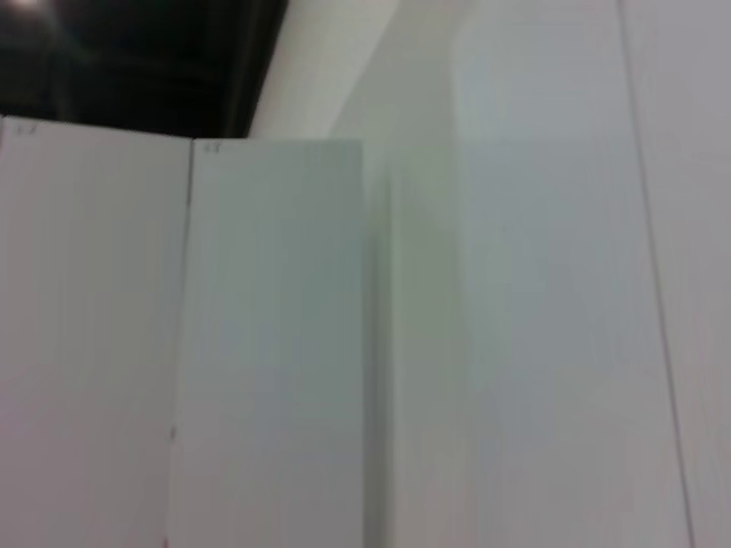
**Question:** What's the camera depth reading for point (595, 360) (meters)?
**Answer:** I'd estimate 0.68 m.

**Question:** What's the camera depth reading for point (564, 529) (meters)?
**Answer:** I'd estimate 0.71 m.

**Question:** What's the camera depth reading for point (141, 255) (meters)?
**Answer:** I'd estimate 1.36 m.

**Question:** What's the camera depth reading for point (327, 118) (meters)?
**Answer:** I'd estimate 1.74 m.

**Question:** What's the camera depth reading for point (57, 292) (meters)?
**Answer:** I'd estimate 1.34 m.

